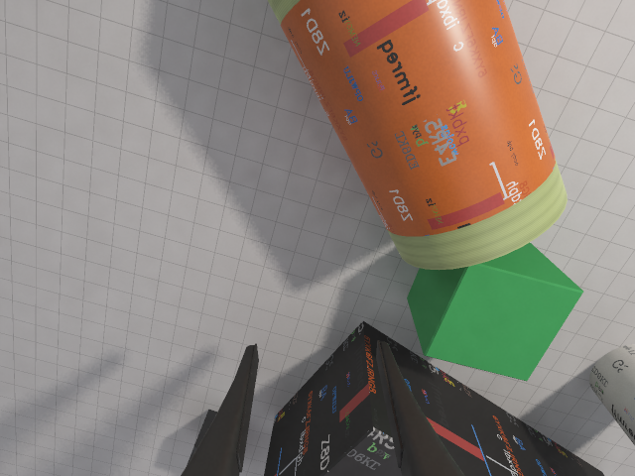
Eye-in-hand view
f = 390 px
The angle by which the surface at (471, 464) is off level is 90 deg.
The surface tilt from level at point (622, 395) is 89 deg.
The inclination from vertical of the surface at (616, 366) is 1 deg.
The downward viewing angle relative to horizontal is 66 deg.
